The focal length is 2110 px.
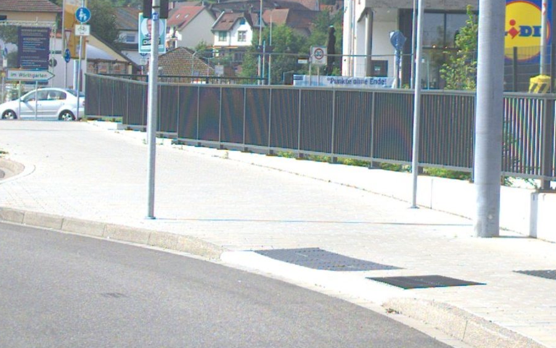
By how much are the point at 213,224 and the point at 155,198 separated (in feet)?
14.0

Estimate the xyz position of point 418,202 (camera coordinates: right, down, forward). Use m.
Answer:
(1.56, 0.31, 23.56)

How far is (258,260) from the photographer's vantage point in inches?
688

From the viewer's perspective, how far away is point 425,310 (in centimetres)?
1367

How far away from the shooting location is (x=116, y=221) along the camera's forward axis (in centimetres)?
2053

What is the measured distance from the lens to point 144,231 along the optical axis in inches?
786

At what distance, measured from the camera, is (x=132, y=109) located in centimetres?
5275

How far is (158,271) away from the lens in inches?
654

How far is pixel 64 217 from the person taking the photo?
852 inches

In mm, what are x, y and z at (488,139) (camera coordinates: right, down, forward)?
(2249, -362, 22572)

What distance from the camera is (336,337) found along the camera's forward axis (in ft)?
41.0

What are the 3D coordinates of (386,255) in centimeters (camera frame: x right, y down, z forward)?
(90, 67, 1755)

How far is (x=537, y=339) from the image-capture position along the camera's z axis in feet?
37.4
